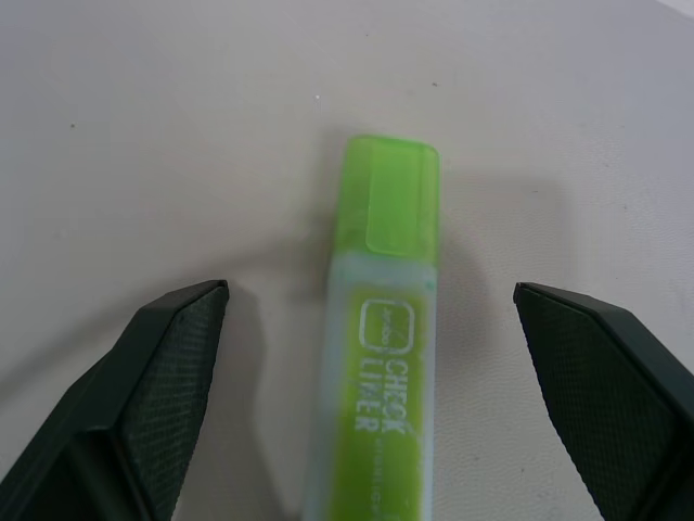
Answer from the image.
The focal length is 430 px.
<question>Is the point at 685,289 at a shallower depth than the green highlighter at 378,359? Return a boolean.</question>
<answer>False</answer>
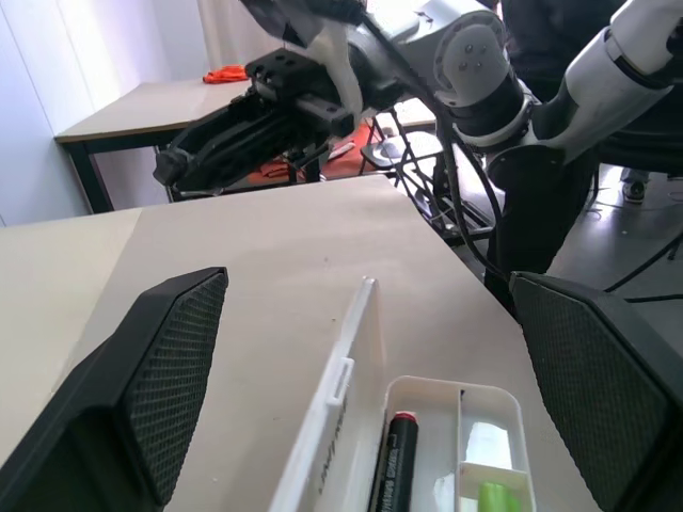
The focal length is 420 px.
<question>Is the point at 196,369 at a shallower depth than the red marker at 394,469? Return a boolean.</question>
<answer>True</answer>
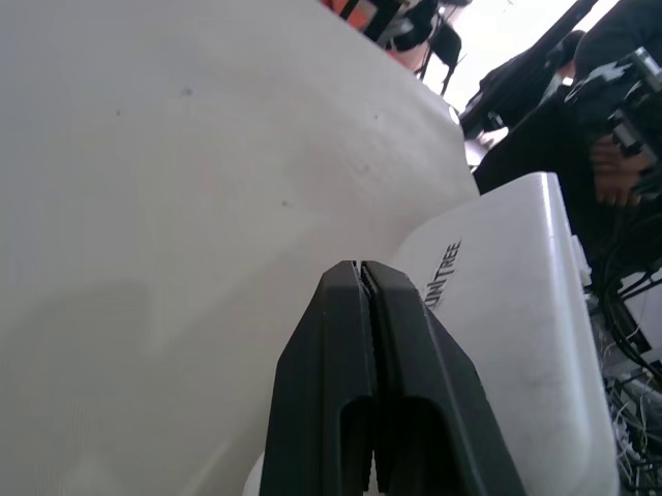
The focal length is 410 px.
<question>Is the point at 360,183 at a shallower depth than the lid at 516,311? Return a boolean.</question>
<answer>False</answer>
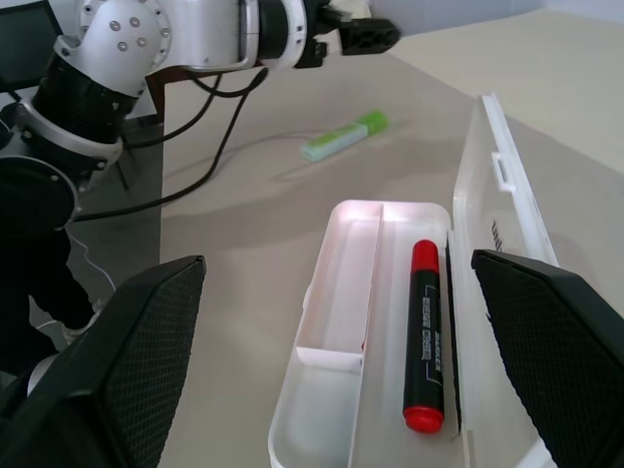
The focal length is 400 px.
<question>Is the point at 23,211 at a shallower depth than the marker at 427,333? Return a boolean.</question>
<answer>False</answer>
